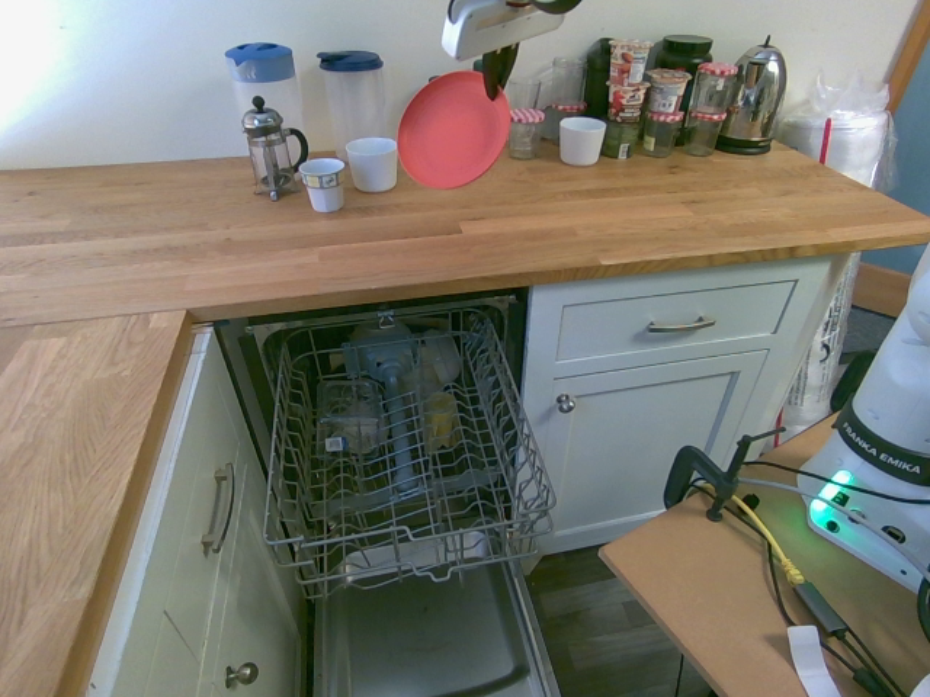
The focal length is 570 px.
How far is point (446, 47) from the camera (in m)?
0.775
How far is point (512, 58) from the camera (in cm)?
85.1
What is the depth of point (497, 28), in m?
0.776
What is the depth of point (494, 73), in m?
0.854
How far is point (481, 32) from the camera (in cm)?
76.6
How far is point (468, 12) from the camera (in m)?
0.728
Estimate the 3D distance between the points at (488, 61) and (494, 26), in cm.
7.3
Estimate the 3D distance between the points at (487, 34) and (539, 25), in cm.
9.6
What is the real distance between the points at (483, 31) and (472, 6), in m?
0.041
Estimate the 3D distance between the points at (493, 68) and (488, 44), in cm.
5.6
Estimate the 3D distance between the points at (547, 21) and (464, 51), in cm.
14.5
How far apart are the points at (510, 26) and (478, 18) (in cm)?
6.6
